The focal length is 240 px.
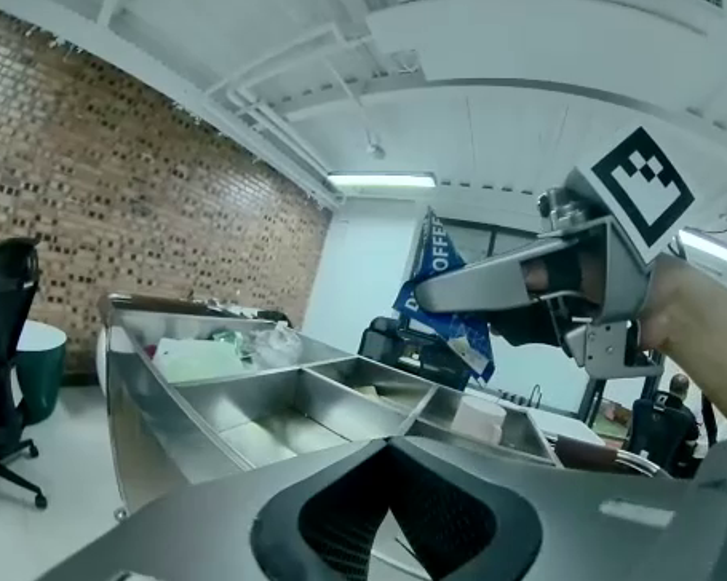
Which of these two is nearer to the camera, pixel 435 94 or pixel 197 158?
pixel 435 94

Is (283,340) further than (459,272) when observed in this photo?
Yes

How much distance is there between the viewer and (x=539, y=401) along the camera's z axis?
219.1cm

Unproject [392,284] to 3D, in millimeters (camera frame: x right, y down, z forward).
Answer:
(370, -74, 3082)

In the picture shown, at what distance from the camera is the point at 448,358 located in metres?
2.04

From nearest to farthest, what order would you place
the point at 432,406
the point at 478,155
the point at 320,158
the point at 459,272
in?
1. the point at 459,272
2. the point at 432,406
3. the point at 478,155
4. the point at 320,158

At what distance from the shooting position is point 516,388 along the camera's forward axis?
2474 mm

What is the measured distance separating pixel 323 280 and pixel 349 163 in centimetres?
161.1

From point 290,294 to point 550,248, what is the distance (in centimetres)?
324.6

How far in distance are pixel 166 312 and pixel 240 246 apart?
2002 millimetres

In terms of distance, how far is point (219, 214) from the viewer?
84.67 inches

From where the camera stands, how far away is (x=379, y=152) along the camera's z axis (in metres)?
1.98

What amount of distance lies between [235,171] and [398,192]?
1967 millimetres

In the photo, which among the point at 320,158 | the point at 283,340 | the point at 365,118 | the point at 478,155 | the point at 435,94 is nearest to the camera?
the point at 283,340

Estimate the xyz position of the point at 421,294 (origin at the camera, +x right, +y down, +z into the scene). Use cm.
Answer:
(4.1, 0.3, 16.8)

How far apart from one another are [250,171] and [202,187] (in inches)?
22.15

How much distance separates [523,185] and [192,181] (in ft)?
10.81

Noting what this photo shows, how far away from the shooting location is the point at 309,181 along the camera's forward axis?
2.87 m

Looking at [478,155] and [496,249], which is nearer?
[478,155]

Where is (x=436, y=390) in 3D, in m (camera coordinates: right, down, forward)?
(0.153, 0.209, 0.463)

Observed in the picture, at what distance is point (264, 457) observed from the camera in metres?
0.24

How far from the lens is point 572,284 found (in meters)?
0.11

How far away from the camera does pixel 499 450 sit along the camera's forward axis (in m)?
0.23
